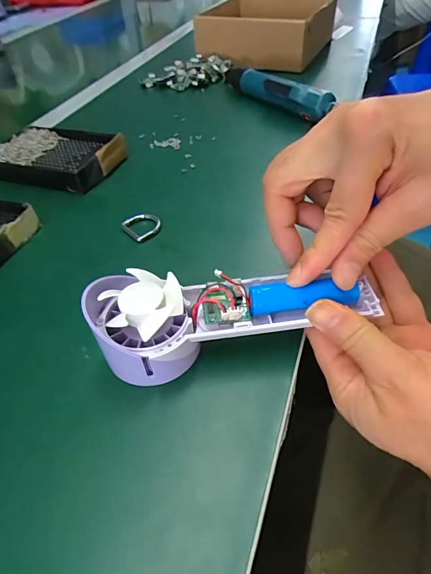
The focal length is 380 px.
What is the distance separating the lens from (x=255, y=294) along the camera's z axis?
23.1 centimetres

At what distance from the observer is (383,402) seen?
19.4cm

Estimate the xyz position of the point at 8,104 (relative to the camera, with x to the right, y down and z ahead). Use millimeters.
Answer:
(-726, -641, 1327)

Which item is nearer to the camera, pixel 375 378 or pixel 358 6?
pixel 375 378

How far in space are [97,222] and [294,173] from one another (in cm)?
20.8

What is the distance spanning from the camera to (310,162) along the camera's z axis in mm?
224

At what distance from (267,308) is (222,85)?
0.496 m

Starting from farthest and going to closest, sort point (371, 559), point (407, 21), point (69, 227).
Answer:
point (407, 21) > point (69, 227) > point (371, 559)

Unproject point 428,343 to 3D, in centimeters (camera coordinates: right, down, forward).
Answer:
(13.3, 3.5, 23.7)

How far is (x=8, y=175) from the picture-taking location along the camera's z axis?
0.417 meters

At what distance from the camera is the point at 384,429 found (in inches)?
7.66

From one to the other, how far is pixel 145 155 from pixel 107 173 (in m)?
0.061

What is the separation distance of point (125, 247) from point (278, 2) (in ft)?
2.303

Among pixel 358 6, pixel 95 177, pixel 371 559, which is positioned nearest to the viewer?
pixel 371 559

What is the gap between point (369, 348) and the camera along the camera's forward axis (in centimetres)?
20.4

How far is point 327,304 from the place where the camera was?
0.696 feet

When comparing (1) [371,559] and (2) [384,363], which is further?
(1) [371,559]

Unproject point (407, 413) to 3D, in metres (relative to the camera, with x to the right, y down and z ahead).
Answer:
(0.094, 0.062, 0.186)

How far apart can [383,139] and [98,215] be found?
266mm

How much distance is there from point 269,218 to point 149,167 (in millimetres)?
233

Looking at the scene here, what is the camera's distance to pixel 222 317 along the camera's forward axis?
0.226 meters

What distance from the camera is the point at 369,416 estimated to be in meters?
0.201
